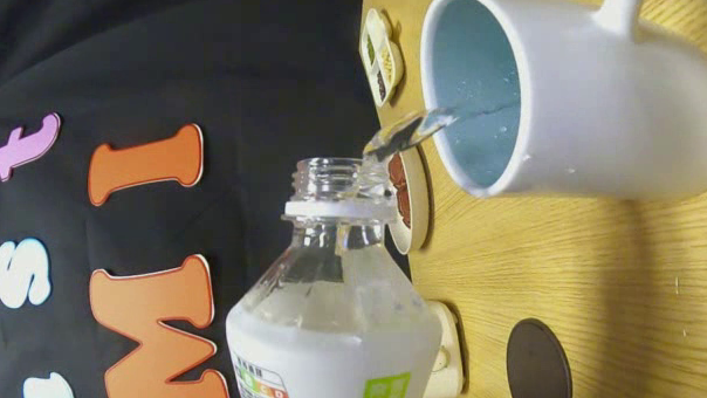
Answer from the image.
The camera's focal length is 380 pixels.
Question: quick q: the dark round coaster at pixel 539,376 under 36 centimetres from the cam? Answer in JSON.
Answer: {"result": true}

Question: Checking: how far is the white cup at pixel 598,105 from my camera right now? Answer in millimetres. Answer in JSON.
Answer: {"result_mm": 73}

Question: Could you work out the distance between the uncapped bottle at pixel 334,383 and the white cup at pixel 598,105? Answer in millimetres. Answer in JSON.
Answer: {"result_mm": 95}

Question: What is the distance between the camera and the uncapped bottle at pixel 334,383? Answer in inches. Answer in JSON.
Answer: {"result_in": 2.9}

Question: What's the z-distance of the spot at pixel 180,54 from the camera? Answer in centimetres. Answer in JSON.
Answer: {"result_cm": 86.5}

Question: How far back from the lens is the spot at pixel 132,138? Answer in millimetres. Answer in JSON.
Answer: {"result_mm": 793}

